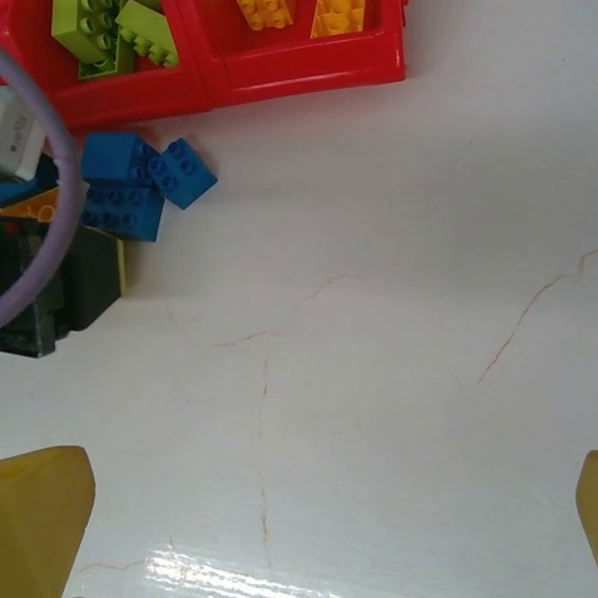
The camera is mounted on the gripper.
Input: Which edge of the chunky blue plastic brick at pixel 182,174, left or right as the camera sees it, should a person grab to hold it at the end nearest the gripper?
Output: right
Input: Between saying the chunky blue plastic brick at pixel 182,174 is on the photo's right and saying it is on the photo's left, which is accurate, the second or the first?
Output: the second
